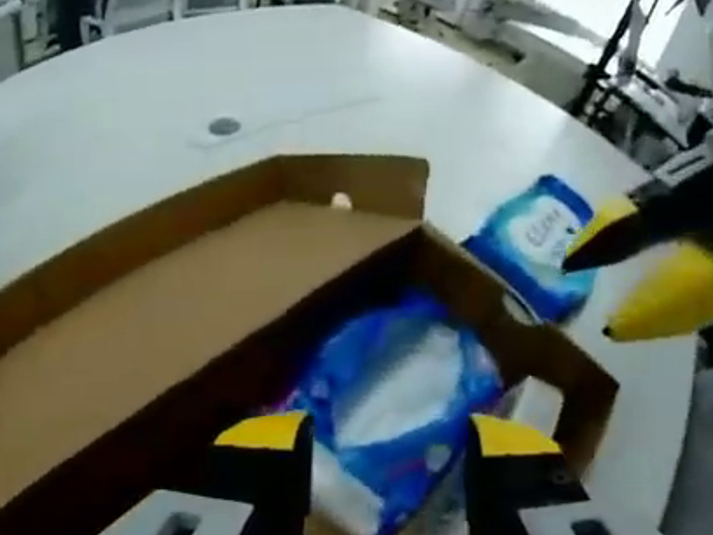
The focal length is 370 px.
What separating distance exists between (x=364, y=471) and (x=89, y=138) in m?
0.461

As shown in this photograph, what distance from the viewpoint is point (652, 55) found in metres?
2.543

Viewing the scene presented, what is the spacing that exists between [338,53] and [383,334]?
2.049 feet

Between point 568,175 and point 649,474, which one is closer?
point 649,474

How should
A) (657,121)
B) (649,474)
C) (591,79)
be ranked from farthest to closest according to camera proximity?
(591,79) → (657,121) → (649,474)

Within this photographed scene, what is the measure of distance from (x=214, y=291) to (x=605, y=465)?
308 mm

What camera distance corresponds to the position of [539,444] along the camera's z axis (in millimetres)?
83

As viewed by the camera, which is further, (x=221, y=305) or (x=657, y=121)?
(x=657, y=121)

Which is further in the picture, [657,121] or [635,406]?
[657,121]

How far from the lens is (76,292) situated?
0.690ft

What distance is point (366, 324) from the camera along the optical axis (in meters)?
0.198

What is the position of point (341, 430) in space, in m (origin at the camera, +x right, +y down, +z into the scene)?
(-0.008, 0.080, 0.169)

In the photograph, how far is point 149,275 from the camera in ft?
0.755

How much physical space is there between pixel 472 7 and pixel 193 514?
5064 millimetres

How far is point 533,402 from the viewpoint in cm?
17.5

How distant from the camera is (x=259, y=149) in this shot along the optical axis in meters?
0.382

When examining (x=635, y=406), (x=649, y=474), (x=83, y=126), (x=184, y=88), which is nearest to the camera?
(x=649, y=474)

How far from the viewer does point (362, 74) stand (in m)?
0.574

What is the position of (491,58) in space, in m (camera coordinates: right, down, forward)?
(1.459, -2.296, 3.386)

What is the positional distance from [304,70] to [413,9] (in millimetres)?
4259

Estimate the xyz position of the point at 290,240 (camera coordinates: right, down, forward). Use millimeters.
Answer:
(-42, -17, 231)

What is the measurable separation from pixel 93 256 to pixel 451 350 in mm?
249

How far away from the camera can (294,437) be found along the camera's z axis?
3.37 inches
